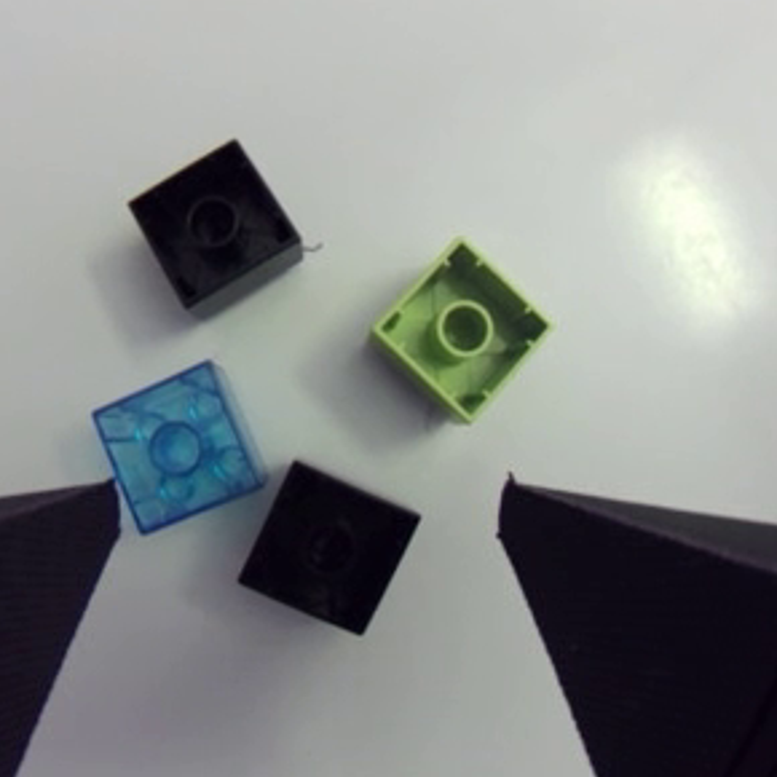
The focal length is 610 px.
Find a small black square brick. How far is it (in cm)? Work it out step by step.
Location: (336, 534)
Opposite edges: (265, 520), (390, 577)
Span in pixels = √((390 − 265)² + (577 − 520)²) = 137 px
Real span ≈ 3.1 cm
Depth = focal length × real span ÷ span in pixels = 610 × 3.1 ÷ 137 = 13.8 cm
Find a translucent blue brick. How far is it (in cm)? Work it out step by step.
Location: (180, 448)
Opposite edges: (117, 473), (243, 420)
Span in pixels = √((243 − 117)² + (473 − 420)²) = 137 px
Real span ≈ 3.2 cm
Depth = focal length × real span ÷ span in pixels = 610 × 3.2 ÷ 137 = 14.2 cm
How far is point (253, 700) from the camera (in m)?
0.145
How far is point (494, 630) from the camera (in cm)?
14.6
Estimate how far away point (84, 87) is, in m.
0.172
